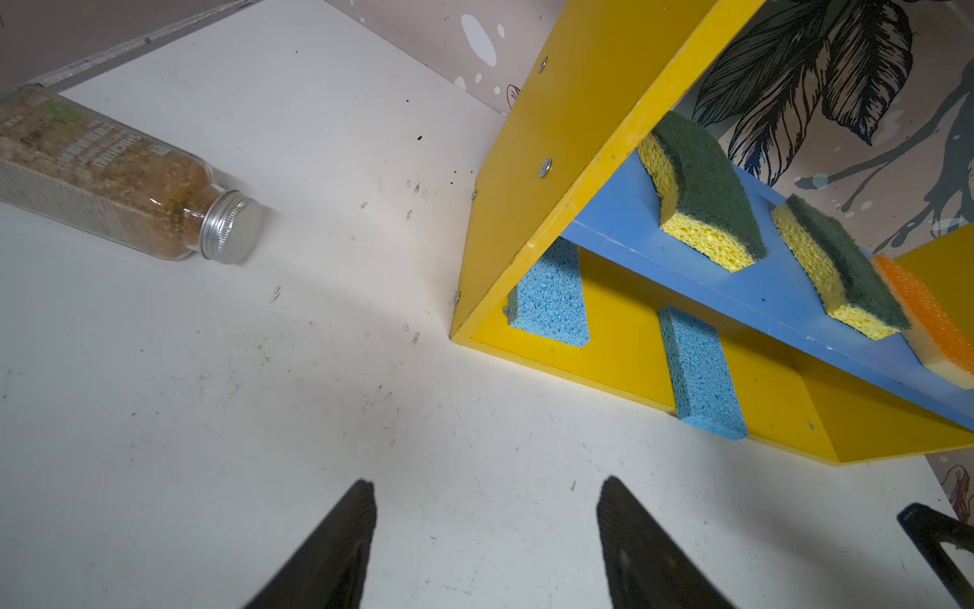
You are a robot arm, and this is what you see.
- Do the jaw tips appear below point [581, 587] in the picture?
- No.
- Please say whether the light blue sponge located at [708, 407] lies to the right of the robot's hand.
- Yes
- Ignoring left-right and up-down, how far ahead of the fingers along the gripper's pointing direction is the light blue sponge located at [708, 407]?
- 18.6 centimeters along the approach axis.
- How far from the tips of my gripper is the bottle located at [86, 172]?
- I'd put it at 24.0 centimeters.
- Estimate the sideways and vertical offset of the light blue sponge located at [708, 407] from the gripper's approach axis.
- Move 21.8 centimeters to the right and 14.9 centimeters down.
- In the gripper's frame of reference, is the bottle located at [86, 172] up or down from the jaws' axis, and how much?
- For the arm to point straight at the bottle located at [86, 172], its up/down shift in the gripper's frame is 6.3 centimeters up.
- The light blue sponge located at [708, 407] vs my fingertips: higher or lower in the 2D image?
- The light blue sponge located at [708, 407] is higher in the 2D image.
